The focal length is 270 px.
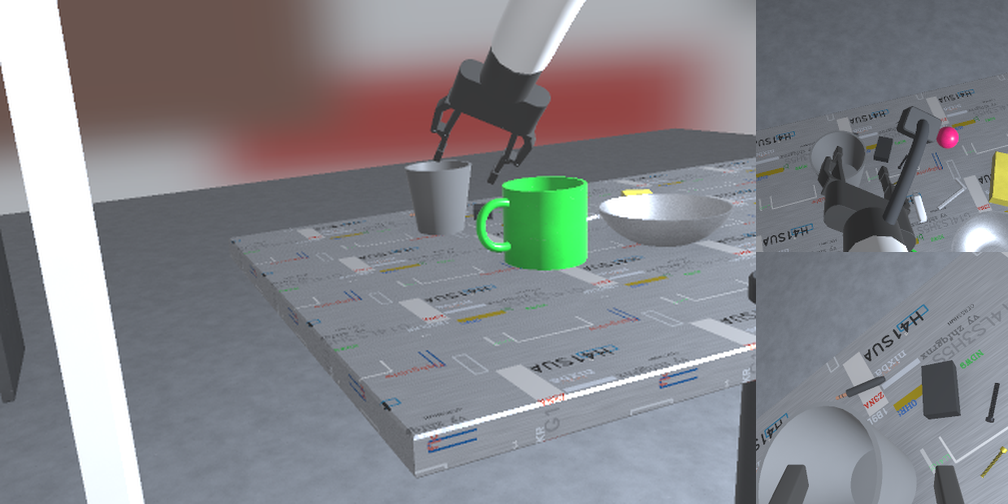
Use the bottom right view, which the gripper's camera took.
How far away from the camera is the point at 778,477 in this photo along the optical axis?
7.03 inches

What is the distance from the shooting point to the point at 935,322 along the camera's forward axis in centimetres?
25.6

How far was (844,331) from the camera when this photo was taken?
117.7 cm

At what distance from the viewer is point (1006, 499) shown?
0.177 meters

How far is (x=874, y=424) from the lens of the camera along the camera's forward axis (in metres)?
0.245

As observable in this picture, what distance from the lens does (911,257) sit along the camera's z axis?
1158 millimetres

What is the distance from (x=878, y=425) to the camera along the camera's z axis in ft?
0.797

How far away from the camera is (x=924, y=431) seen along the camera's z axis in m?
0.221

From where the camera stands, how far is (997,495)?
7.11 inches
